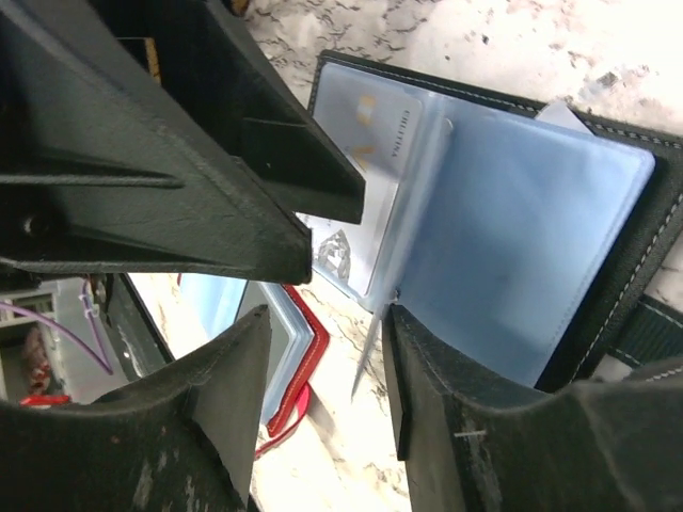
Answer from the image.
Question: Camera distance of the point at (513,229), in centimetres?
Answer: 13.2 cm

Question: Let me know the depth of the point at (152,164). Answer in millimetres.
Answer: 95 mm

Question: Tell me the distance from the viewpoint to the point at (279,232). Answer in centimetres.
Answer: 9.5 cm

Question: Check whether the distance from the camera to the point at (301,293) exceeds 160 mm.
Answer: yes

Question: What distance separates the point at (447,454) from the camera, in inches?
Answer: 2.5 in

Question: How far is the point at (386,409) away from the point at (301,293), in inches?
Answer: 3.1 in

